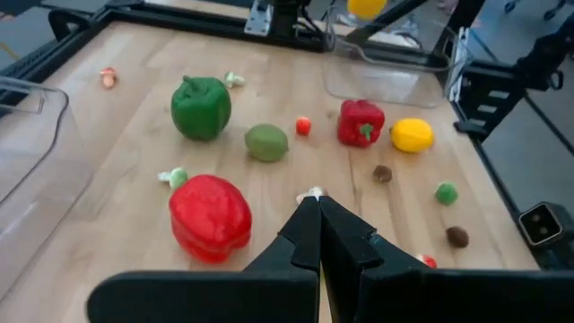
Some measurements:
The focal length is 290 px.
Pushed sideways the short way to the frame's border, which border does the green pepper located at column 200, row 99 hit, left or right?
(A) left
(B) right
A
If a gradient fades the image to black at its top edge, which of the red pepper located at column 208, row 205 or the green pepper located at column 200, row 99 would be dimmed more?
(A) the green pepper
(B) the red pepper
A
